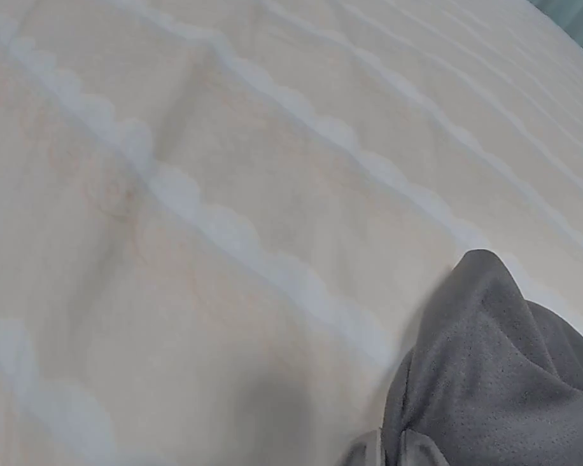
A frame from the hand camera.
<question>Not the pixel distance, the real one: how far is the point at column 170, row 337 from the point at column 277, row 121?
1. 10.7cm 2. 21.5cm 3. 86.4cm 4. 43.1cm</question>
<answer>1. 10.7cm</answer>
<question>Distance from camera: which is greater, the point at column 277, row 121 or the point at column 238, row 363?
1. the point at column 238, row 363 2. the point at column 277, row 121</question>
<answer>2. the point at column 277, row 121</answer>
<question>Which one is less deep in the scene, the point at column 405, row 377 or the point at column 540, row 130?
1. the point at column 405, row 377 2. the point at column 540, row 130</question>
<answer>1. the point at column 405, row 377</answer>
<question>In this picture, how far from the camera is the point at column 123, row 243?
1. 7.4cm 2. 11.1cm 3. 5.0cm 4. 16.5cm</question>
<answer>2. 11.1cm</answer>
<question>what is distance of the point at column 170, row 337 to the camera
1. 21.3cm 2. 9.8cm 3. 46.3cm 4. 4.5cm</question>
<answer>2. 9.8cm</answer>
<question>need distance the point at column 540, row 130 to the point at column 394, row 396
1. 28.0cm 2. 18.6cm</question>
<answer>1. 28.0cm</answer>
